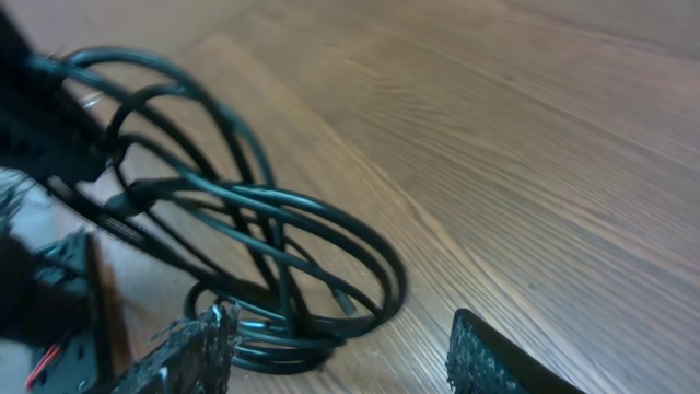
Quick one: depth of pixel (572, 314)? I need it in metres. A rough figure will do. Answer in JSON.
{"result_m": 0.29}
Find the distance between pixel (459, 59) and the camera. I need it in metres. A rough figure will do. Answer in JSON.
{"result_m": 0.53}
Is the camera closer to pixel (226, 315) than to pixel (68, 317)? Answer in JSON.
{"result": true}
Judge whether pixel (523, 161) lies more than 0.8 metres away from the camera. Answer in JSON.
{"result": false}
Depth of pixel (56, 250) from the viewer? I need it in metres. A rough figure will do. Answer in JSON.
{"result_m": 0.46}
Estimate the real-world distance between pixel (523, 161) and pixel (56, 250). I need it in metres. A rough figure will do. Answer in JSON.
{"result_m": 0.59}
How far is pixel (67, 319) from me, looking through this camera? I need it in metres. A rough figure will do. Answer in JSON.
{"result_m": 0.37}
